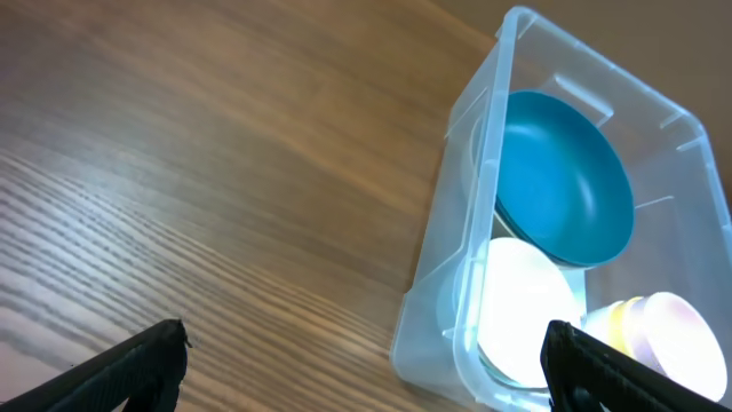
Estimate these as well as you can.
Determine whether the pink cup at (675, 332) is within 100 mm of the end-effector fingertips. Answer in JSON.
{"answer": false}
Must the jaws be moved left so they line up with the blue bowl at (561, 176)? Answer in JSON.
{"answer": false}
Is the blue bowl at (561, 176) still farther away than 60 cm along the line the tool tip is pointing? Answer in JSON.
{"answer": false}
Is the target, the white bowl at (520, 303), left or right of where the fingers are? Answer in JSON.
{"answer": "right"}
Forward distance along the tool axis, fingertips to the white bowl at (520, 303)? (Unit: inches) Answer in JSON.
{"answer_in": 6.6}
